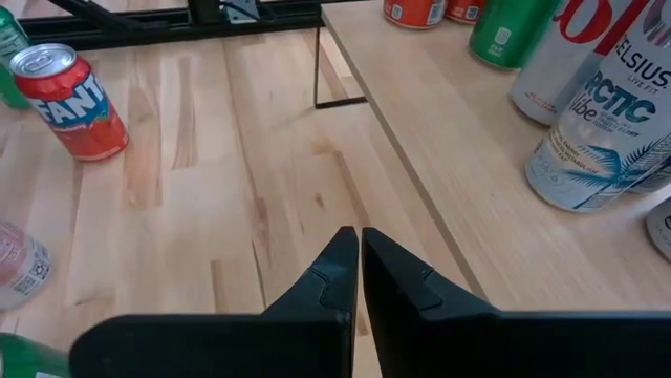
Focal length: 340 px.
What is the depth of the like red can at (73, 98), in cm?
33.5
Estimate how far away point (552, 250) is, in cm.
21.1
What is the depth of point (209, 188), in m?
0.394
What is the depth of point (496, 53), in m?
0.308
